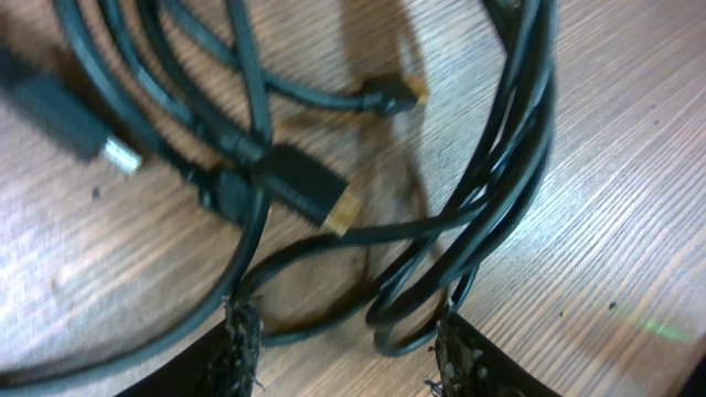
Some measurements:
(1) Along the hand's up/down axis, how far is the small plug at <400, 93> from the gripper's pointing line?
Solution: Seen from the wrist camera, the small plug at <400, 93> sits off the gripper axis vertically, at 4.9 centimeters up.
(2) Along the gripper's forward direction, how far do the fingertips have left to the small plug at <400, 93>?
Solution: The along-axis distance from the fingertips to the small plug at <400, 93> works out to 6.7 centimeters.
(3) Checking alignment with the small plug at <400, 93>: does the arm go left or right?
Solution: The small plug at <400, 93> lies to the gripper's right.
